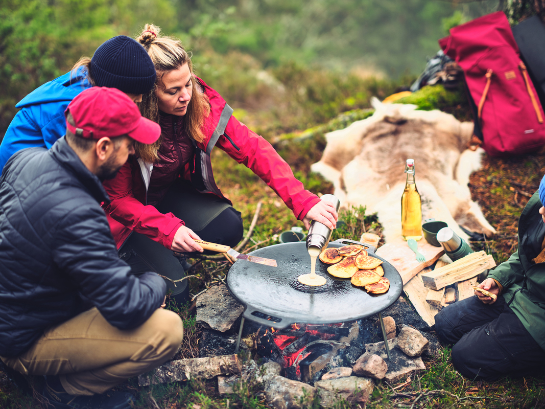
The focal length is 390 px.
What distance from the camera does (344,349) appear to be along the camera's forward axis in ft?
8.74

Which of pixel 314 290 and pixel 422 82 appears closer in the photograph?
pixel 314 290

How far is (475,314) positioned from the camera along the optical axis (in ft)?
8.98

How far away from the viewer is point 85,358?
2068 millimetres

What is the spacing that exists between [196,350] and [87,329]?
885mm

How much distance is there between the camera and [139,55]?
7.58 feet

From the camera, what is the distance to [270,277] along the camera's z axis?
2.72 metres

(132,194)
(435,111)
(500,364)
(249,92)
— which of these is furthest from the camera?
(249,92)

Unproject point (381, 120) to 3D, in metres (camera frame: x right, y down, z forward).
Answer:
(1.45, -1.12, 5.16)

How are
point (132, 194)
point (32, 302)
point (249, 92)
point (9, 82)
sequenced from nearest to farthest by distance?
point (32, 302), point (132, 194), point (9, 82), point (249, 92)

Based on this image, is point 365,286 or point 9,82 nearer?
point 365,286

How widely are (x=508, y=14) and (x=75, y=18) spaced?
963cm

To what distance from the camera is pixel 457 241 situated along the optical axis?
3203 mm

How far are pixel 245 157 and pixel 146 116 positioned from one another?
0.80 m

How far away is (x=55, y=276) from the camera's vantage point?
191 centimetres

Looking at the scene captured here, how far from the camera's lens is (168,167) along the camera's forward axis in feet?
9.89

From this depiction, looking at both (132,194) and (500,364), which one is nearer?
(500,364)

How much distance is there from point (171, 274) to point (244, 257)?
35.8 inches

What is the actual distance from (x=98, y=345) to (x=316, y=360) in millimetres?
1352

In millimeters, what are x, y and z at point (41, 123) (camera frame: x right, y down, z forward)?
(-1517, -532, 2537)

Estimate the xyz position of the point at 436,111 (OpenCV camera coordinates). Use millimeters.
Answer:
(2148, -1214, 5059)

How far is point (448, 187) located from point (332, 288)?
2.44 m

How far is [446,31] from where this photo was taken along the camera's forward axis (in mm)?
6676
